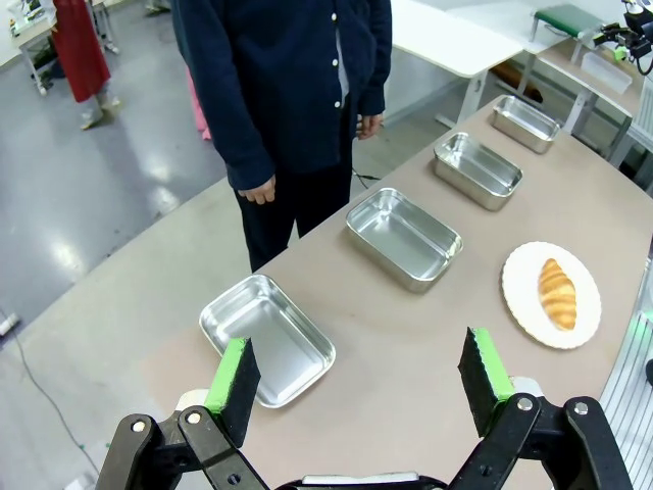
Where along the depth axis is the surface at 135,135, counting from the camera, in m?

Approx. 2.30 metres.

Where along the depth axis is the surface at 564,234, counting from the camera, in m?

Approx. 0.71 metres.

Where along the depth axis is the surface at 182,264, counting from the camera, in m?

Approx. 1.69 metres.

